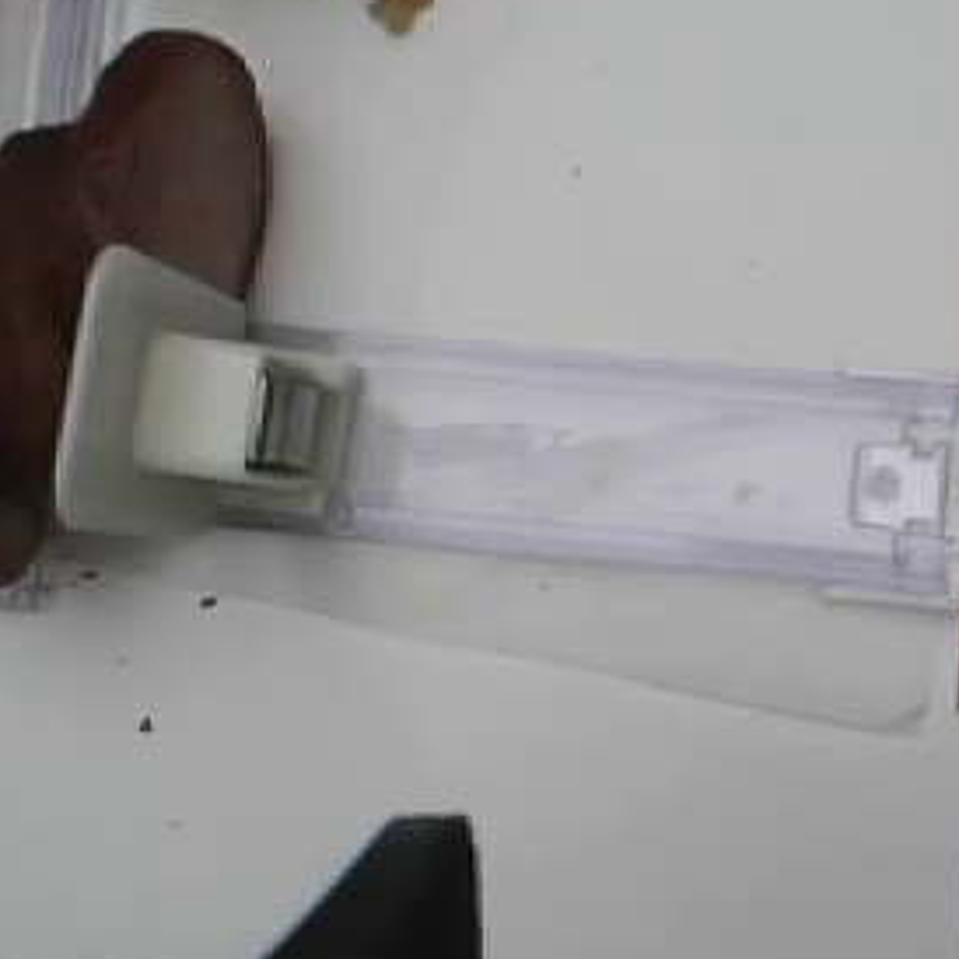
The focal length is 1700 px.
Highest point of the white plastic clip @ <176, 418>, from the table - 5.9 cm
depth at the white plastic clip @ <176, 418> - 24.0 cm
